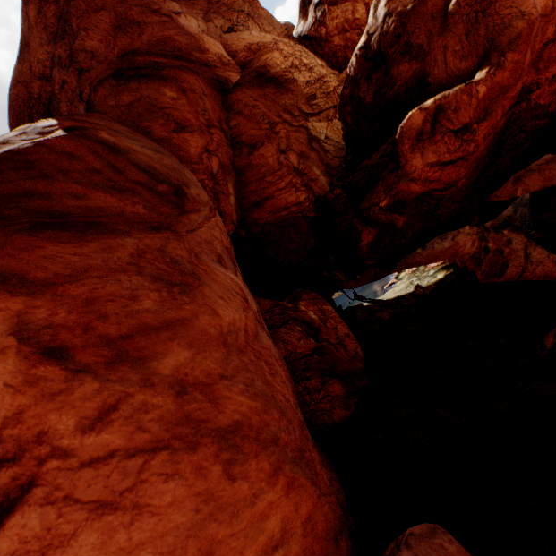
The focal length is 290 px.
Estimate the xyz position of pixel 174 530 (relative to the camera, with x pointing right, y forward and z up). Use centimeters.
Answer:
(-190, 520, -462)

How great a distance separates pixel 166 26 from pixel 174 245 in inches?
665

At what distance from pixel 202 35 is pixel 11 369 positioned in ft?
73.5

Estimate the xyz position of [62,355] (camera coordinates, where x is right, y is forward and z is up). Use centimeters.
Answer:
(-437, 579, -158)

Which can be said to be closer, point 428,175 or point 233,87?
point 428,175

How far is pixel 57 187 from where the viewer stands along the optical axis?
8167mm

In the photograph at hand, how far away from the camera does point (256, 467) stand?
619cm

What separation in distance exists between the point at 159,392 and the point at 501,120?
1632cm

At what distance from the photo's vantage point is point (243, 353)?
8100 mm

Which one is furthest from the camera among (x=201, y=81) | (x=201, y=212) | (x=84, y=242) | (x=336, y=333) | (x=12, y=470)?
(x=201, y=81)

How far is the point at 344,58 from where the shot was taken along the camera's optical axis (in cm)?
2710

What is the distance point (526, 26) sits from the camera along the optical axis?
31.2 feet

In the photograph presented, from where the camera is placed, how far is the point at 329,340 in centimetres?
1488

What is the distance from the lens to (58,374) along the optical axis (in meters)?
5.60

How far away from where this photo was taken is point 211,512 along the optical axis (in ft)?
18.1

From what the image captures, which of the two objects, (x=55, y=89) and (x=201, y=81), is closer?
(x=201, y=81)

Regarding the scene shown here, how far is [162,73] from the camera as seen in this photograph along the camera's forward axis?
1563cm

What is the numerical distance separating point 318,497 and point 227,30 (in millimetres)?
30462

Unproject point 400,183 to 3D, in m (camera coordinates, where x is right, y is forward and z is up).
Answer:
(5.45, 12.76, 4.16)

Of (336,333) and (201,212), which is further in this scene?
(336,333)

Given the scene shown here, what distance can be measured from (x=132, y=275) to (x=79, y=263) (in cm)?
115

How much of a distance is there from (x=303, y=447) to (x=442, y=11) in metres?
16.6

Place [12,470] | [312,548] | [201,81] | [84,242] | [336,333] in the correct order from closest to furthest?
[12,470]
[312,548]
[84,242]
[336,333]
[201,81]
